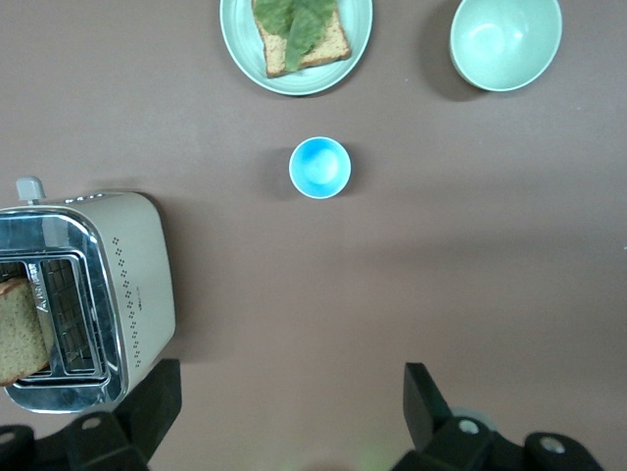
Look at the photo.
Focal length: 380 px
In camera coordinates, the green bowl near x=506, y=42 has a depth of 50.6 cm.
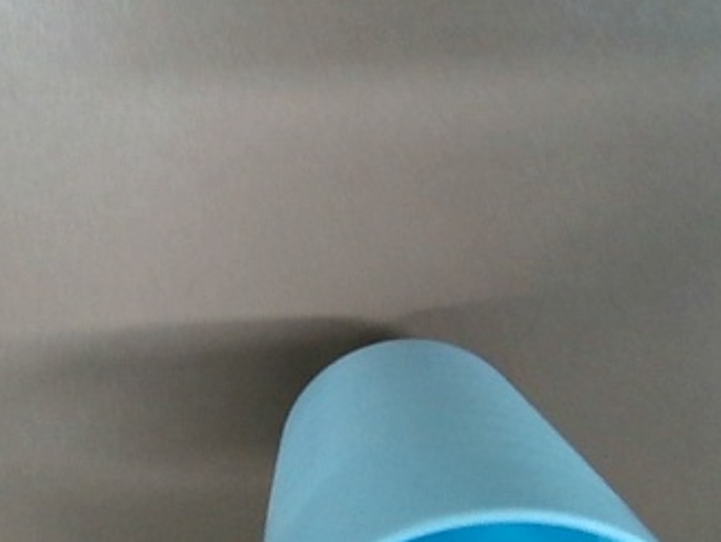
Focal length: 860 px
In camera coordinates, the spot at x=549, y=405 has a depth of 22.2 cm.
